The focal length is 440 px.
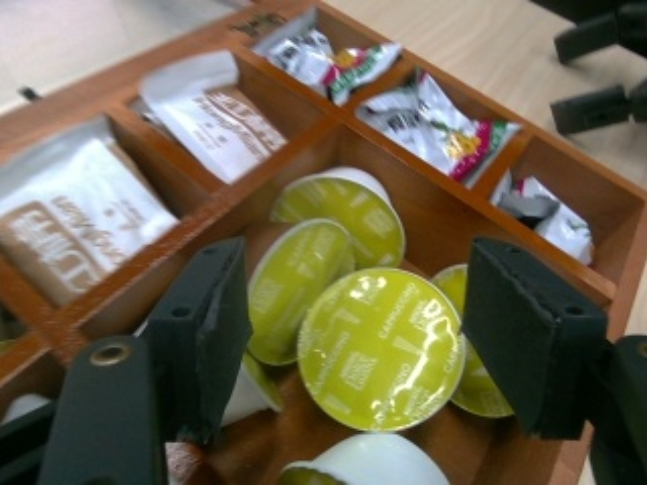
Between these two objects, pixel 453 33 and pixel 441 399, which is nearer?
pixel 441 399

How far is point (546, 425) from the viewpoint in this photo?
7.3 centimetres

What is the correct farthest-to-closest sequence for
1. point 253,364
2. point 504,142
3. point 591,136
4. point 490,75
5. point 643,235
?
point 490,75 → point 591,136 → point 504,142 → point 643,235 → point 253,364

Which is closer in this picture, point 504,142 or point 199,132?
point 199,132

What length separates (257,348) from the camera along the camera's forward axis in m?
0.143

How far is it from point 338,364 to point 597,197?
14.3 cm

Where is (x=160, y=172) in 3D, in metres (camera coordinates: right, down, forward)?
(-0.059, -0.025, 0.156)

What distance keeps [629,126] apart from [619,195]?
0.162m

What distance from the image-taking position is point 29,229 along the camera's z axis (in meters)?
0.136

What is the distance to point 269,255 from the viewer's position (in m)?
0.134

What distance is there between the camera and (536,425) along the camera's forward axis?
74 millimetres

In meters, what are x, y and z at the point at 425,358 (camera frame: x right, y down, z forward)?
(0.032, 0.036, 0.136)

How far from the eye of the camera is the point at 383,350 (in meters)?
0.139

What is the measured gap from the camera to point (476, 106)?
0.682 ft

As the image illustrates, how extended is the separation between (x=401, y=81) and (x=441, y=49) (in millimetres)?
149

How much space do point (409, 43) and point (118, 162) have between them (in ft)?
0.812

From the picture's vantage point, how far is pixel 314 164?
17.8cm

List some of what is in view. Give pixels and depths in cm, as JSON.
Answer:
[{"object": "yellow-green coffee capsule", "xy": [383, 350], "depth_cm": 13.9}]
